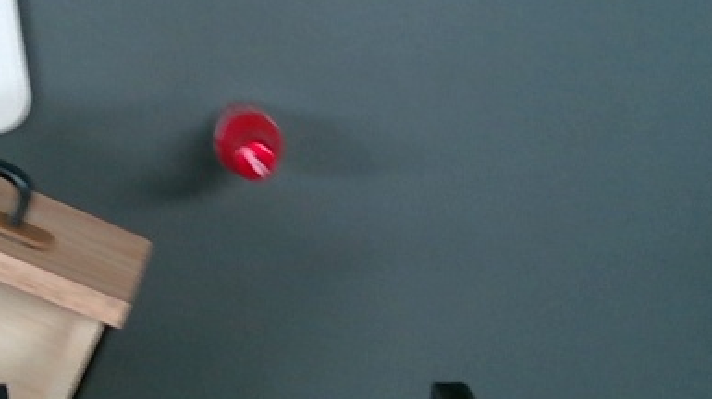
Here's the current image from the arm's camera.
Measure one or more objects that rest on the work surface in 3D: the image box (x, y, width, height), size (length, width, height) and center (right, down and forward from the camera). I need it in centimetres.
1. red bottle: [215, 105, 68, 76]; [4.3, 4.3, 19.1]; [-9.1, -5.4, 56.9] cm

